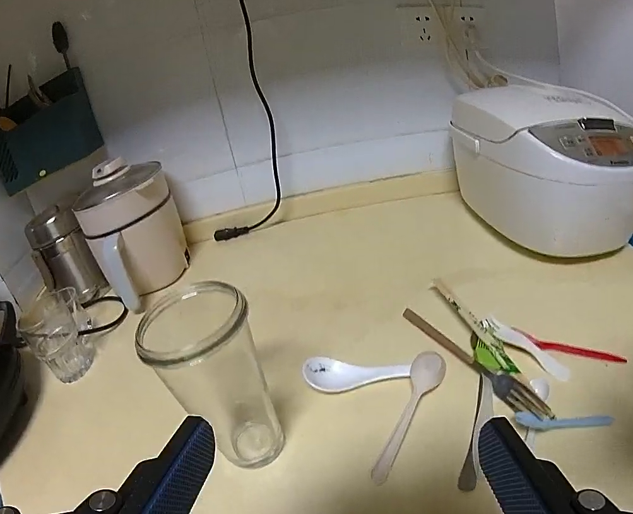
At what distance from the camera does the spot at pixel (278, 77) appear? The z-distance from the camera to the spot at pixel (278, 77) is 62.0 centimeters.
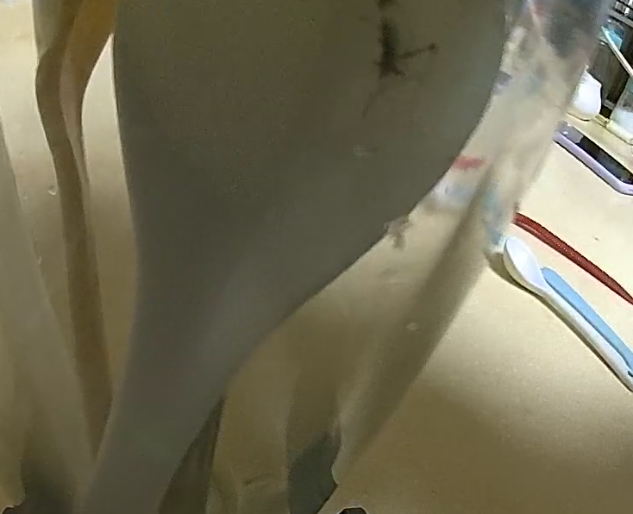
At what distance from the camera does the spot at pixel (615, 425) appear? The z-distance from the camera to the spot at pixel (615, 425) is 19.0 centimeters.
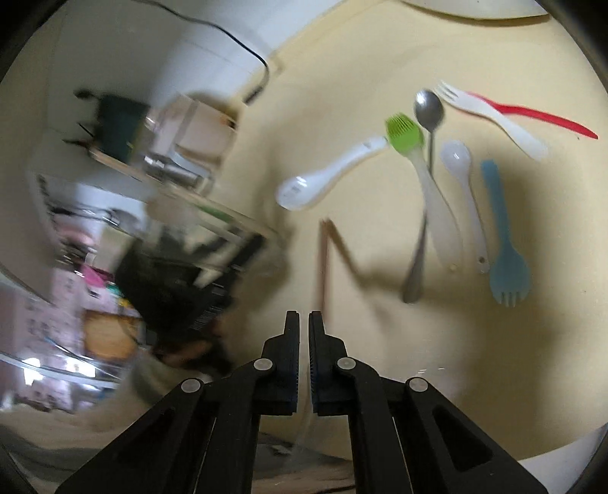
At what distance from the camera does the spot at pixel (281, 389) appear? The z-distance from the camera to the spot at pixel (281, 389) is 6.8 centimeters.
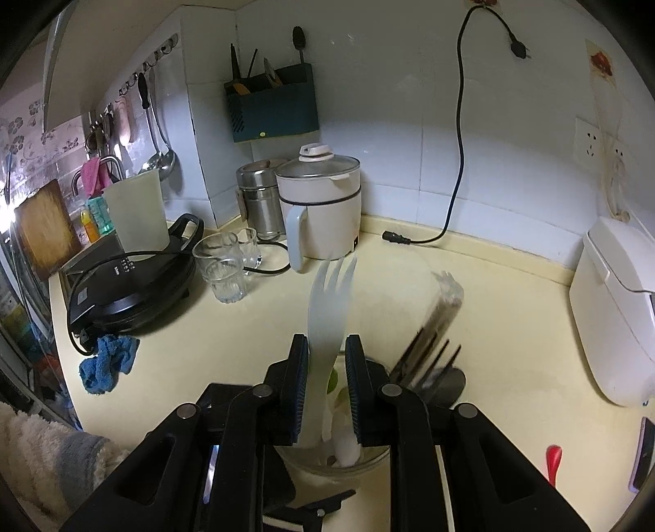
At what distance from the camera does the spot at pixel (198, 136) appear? The z-distance from the camera to the spot at pixel (198, 136) is 46.4 centimeters.
